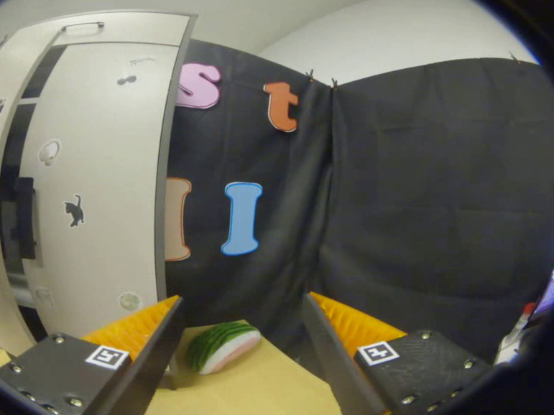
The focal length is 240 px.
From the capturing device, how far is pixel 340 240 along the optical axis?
0.996 metres

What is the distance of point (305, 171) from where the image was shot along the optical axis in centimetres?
97.7

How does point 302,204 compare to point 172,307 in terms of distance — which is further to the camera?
point 302,204

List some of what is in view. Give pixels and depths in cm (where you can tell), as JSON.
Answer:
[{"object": "tan counter", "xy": [246, 406]}, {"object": "watermelon slice", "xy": [219, 346], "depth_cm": 56.4}]

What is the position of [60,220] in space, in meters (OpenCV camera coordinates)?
(-0.333, 0.027, 0.240)

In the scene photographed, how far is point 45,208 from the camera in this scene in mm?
221

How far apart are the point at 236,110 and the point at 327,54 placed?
954 mm

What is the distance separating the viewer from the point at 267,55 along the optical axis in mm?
1638

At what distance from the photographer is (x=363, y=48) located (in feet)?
3.176

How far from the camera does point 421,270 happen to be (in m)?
0.713

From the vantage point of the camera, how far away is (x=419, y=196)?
74.7 centimetres

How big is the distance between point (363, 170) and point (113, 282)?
0.962 m

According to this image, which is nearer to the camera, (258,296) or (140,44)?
(140,44)

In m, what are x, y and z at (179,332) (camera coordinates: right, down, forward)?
(-0.060, 0.094, 0.120)

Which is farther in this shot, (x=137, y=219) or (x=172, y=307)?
(x=137, y=219)

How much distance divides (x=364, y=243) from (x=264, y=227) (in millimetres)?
427

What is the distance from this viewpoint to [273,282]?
0.973 metres

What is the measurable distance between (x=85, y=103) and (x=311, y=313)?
45.2cm
